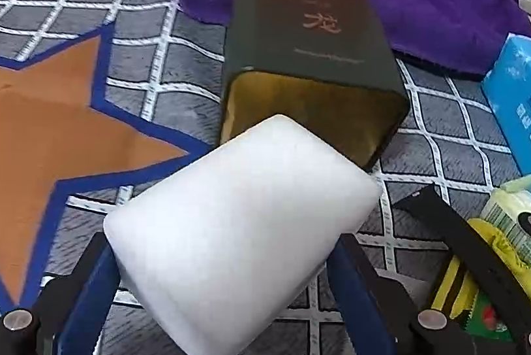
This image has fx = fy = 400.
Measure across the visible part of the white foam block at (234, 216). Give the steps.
True size ≈ 4.9 cm
Opposite edges: (185, 166), (304, 289)
Size in pixels = √((304 - 185)² + (289 - 166)²) = 171 px
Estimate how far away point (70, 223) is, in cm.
16.2
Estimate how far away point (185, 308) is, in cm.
9.0
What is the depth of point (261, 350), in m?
0.14
